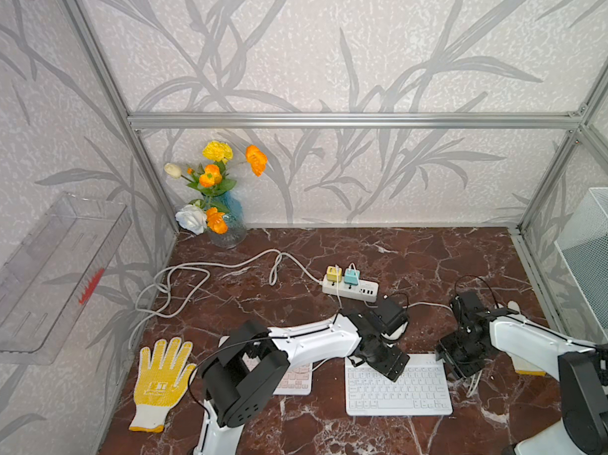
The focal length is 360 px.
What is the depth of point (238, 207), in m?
1.17
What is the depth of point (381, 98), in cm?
94.7
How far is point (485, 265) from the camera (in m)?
1.14
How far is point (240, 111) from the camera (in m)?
0.96
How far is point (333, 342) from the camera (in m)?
0.60
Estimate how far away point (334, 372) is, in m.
0.91
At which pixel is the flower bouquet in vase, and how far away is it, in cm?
(218, 213), 89.9 cm
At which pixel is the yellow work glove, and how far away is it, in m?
(161, 381), 0.887 m
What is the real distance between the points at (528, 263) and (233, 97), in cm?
101.1
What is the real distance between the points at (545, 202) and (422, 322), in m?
0.57
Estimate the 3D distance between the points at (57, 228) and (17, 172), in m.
0.13
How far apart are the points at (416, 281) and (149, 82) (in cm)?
88.4
